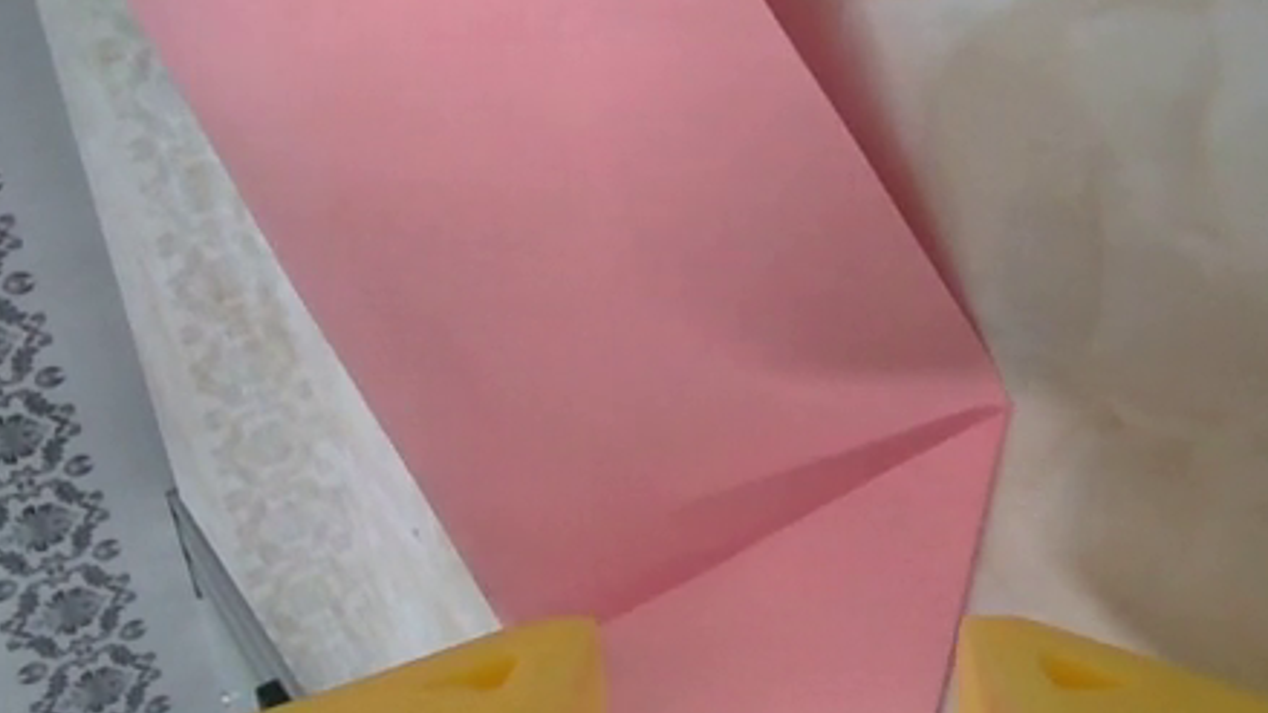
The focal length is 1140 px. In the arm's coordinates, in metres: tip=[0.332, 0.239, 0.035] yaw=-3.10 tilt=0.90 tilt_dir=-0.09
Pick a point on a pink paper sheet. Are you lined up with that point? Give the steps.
Pink paper sheet: at (758, 503)
Going straight down, the gripper lands at: (974, 561)
Gap right in the picture ≈ -0.024 m
Gap up in the picture ≈ -0.003 m
Picture right, in the arm's axes = (cos(yaw), sin(yaw)) = (cos(-3.10), sin(-3.10)) = (-0.999, -0.042)
Picture up, in the arm's axes = (-sin(yaw), cos(yaw)) = (0.042, -0.999)
Move = gap right × picture right + gap up × picture up = -0.024 × (-0.999, -0.042) + (-0.003) × (0.042, -0.999) = (0.024, 0.004) m
Target = tip + move = (0.332, 0.239) + (0.024, 0.004) = (0.356, 0.243) m
Length of the move = √(0.024² + 0.004²) = 0.024 m
Lined up (within 0.02 m)? 0.024 ≥ 0.02, so no
